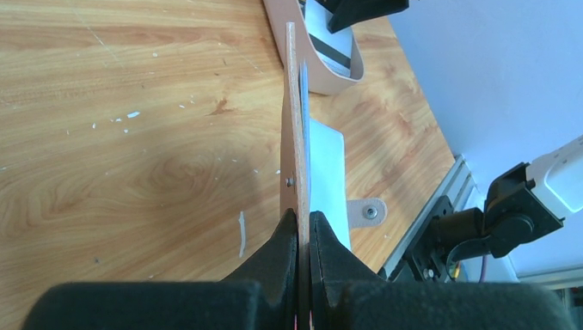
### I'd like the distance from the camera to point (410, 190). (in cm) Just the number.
50.2

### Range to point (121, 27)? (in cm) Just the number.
25.3

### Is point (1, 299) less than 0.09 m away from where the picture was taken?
No.

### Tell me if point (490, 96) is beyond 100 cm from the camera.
No.

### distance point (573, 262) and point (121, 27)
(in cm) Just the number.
85.1

